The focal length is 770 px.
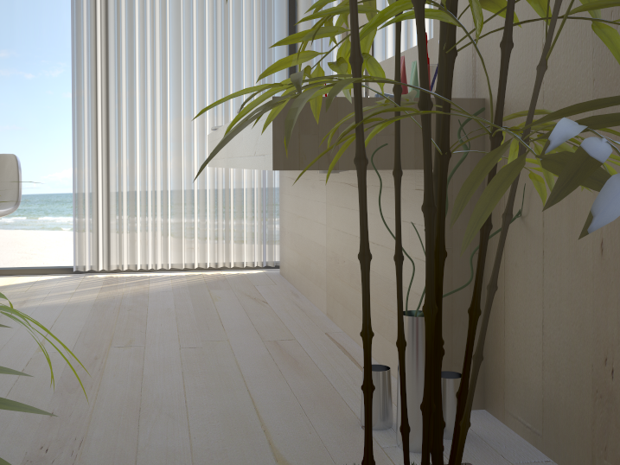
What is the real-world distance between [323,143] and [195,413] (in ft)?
2.41

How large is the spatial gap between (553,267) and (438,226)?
90 cm

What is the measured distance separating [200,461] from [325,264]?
5.17 ft

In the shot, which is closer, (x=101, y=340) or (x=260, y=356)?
(x=260, y=356)

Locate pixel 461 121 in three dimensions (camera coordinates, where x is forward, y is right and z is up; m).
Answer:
(1.89, 0.37, 0.27)

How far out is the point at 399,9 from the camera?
0.76 m

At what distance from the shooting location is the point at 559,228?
1.57m

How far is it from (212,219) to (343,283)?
164 centimetres

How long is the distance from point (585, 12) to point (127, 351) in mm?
1751

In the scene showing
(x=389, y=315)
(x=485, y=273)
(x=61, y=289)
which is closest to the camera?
(x=485, y=273)

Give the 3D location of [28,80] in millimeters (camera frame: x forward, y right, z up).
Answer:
(13694, -5165, 2782)

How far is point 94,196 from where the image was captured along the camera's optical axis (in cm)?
414

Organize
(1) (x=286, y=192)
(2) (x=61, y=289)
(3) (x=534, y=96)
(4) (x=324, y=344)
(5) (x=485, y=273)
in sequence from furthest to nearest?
(1) (x=286, y=192) → (2) (x=61, y=289) → (4) (x=324, y=344) → (5) (x=485, y=273) → (3) (x=534, y=96)

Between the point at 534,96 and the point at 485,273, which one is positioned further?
the point at 485,273

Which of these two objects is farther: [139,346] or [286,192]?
[286,192]

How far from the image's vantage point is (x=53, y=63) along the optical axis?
543 inches

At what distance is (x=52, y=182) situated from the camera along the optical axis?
14.0 metres

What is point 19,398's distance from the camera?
201 centimetres

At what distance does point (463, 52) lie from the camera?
2018 millimetres

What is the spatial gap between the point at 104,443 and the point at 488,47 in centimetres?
129

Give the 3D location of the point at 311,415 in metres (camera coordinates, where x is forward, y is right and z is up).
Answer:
(1.91, 0.00, -0.44)

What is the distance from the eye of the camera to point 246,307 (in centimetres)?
330

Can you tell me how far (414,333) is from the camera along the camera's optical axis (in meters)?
1.65
